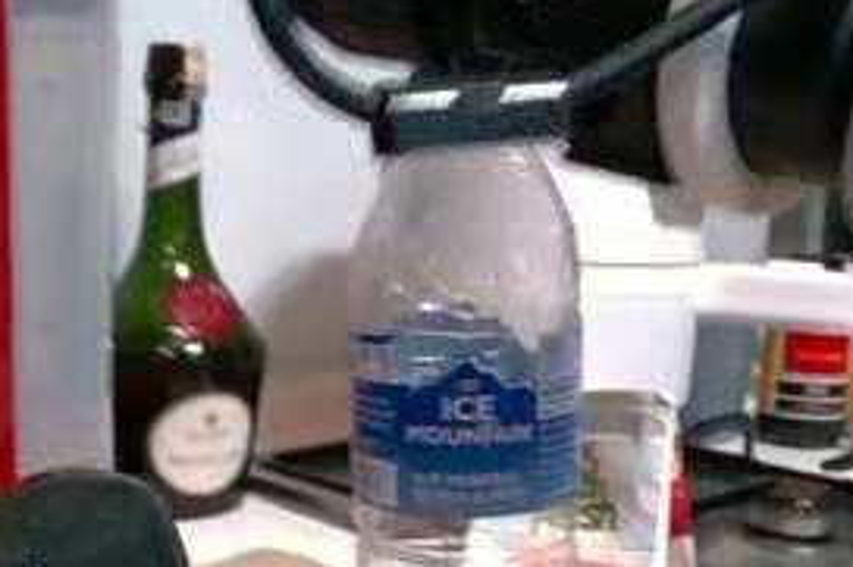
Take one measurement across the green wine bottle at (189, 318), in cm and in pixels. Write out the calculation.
Real size ≈ 23.4 cm
Endpoints: (189, 45), (189, 515)
Size in pixels = 515 − 45 = 470 px
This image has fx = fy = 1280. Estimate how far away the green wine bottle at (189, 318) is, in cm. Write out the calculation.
Depth = focal length × real size / size in pixels = 1280 × 23.4 / 470 = 63.7 cm
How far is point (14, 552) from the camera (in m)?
0.08
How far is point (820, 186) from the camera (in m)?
0.24
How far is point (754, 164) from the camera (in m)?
0.24
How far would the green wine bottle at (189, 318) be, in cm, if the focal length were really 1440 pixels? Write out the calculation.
Depth = focal length × real size / size in pixels = 1440 × 23.4 / 470 = 71.7 cm
